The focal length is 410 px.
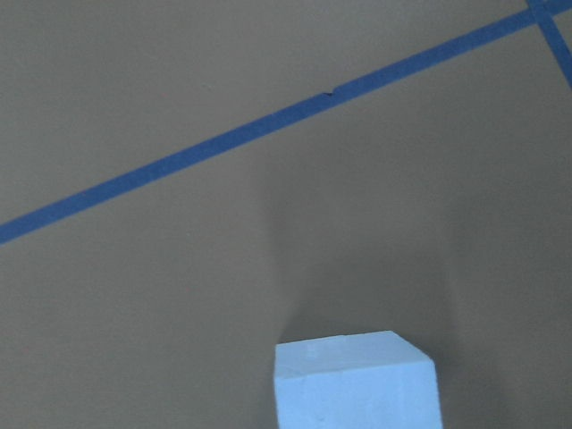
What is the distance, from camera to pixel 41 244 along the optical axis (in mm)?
218

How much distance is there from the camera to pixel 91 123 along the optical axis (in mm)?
224

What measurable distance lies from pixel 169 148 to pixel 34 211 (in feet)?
0.256

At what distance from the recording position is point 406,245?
0.731 ft

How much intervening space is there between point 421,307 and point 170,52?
0.195 m

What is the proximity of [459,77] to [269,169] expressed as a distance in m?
0.117

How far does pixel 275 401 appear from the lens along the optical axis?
0.703 feet

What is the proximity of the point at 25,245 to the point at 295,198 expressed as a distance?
14.4cm

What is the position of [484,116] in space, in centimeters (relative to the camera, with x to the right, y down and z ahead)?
(10.9, -5.5, 22.8)

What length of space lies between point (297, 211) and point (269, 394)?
9.6 centimetres

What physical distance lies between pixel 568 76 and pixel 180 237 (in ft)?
0.749

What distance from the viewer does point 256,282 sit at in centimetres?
21.9

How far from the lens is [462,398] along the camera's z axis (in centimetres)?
21.5

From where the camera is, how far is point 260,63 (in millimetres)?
230

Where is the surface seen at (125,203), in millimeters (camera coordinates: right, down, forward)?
(-85, -7, 221)

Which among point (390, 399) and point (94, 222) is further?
point (94, 222)

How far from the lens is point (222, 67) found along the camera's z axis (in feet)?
0.753

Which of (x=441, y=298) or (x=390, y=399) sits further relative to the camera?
(x=441, y=298)

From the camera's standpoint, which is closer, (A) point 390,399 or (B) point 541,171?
(A) point 390,399

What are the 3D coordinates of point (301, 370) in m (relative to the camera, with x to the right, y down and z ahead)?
(0.006, 0.060, 0.162)

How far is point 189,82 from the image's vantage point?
22.8 cm
